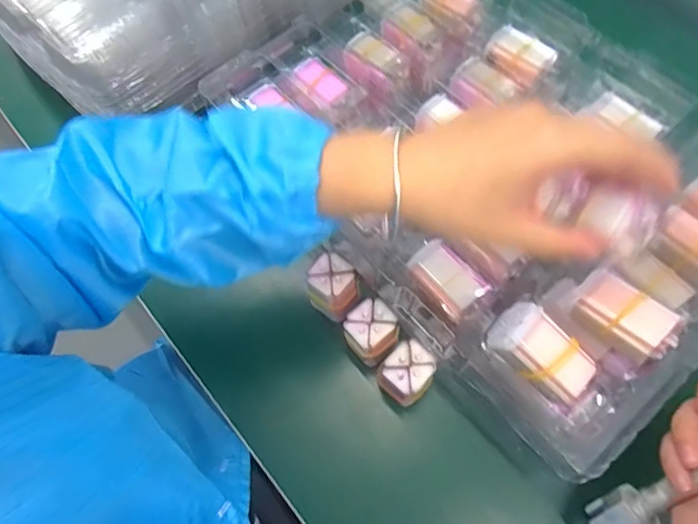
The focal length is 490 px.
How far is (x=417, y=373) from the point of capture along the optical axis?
34.6 cm

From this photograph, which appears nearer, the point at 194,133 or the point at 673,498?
the point at 194,133

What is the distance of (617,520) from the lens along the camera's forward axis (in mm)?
309

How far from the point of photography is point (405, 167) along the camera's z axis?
260 mm

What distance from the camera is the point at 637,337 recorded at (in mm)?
297

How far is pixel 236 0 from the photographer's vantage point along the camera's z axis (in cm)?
46.3

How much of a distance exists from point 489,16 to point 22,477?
0.496 meters

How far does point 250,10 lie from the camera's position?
485 mm

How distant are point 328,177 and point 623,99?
30.6 cm

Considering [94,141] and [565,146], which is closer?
[565,146]

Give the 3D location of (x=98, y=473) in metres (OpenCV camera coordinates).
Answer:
(-0.111, 0.094, 0.218)

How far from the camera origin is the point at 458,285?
1.180 feet

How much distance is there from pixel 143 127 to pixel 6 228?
0.104 meters

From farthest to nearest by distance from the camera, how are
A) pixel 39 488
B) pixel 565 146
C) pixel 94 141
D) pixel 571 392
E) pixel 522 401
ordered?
pixel 522 401
pixel 571 392
pixel 94 141
pixel 565 146
pixel 39 488

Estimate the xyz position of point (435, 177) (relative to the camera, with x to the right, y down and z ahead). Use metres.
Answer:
(0.045, -0.044, 0.257)

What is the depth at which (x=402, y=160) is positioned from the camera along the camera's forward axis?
0.260 meters

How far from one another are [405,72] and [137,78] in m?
0.241

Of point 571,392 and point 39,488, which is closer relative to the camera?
point 39,488

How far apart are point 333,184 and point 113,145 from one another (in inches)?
4.95

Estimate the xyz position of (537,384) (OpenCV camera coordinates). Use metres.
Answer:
(0.127, 0.083, 0.331)

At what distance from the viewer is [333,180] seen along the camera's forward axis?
10.39 inches

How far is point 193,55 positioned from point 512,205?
1.140 ft

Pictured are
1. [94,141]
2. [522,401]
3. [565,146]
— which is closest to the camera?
[565,146]
